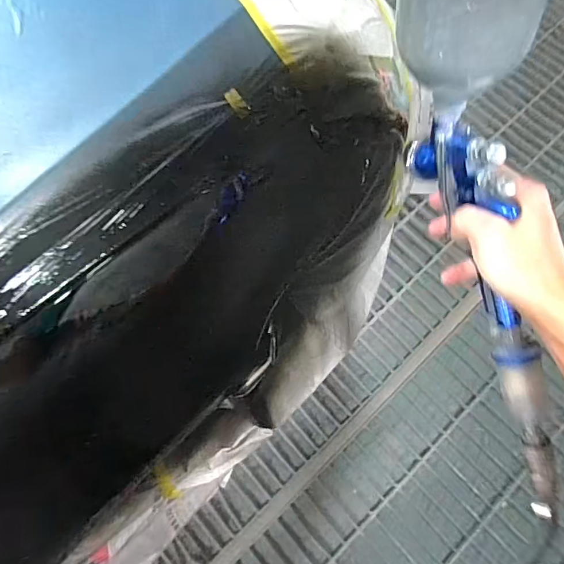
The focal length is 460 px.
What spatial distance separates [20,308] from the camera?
41.2cm

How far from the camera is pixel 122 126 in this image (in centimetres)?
42.5

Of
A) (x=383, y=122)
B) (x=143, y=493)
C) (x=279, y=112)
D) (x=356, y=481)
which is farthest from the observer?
(x=356, y=481)

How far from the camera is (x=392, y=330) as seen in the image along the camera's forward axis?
1193mm

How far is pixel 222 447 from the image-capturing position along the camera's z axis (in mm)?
669

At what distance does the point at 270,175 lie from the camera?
0.507 metres

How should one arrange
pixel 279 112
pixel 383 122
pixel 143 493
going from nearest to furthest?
pixel 279 112, pixel 383 122, pixel 143 493

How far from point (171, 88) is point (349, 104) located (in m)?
0.196

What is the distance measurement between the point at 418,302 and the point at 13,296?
3.247 ft

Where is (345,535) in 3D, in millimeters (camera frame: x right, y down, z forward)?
(154, 580, 1077)

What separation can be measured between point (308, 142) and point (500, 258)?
0.277 metres

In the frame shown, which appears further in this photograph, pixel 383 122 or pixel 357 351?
pixel 357 351

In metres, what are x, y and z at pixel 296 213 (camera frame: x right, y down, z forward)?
(0.020, -0.083, 0.539)

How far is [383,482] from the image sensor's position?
3.593ft

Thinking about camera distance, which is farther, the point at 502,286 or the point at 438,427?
the point at 438,427

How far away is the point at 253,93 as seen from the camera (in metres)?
0.474

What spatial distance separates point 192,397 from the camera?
580mm

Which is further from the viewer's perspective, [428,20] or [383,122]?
[383,122]

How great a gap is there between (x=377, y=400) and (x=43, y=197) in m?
0.948

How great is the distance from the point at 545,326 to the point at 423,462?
0.911 m

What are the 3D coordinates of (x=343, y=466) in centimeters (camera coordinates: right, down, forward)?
(15.5, 44.4, 112.3)

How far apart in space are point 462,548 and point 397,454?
9.24 inches

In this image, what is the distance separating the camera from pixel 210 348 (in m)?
0.561
